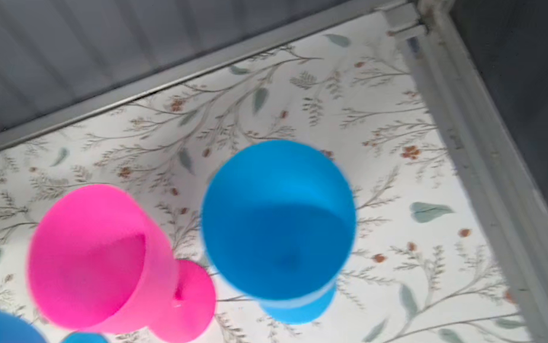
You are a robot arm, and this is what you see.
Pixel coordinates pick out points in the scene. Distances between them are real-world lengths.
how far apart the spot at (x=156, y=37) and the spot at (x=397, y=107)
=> 265 mm.
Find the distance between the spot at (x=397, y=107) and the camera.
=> 422 mm.
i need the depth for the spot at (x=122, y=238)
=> 279 mm.
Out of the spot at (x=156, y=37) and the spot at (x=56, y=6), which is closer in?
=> The spot at (x=56, y=6).
